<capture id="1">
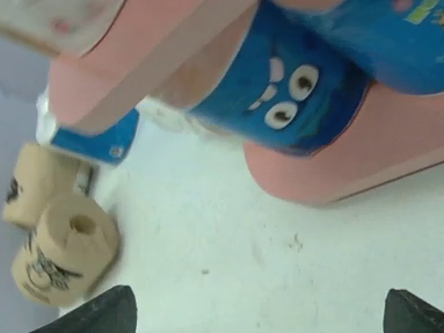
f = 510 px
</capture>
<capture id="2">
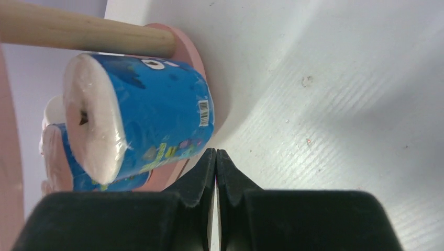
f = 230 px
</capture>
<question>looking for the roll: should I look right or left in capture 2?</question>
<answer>Left</answer>
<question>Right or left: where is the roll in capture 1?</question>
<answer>Left</answer>
